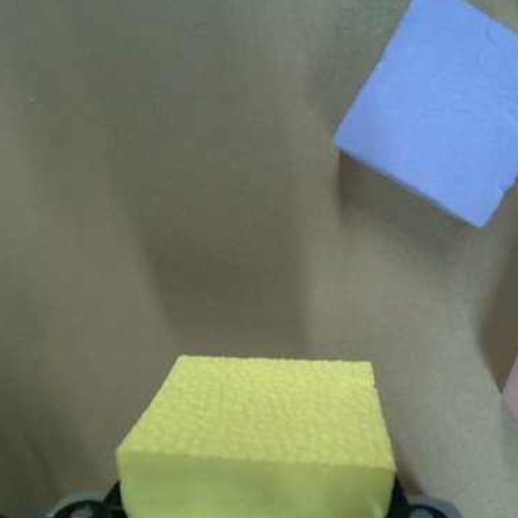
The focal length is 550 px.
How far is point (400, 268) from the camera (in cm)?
24.8
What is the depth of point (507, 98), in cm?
17.6
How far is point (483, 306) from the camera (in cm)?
24.8
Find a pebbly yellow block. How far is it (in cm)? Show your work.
Position in the image: (257, 468)
Opposite edges: (121, 482), (392, 482)
Size in the image = 392 - 121 = 271 px
Physical size: about 5.7 cm
Distance = focal length * physical size / size in the image = 550 * 5.7 / 271 = 11.6 cm
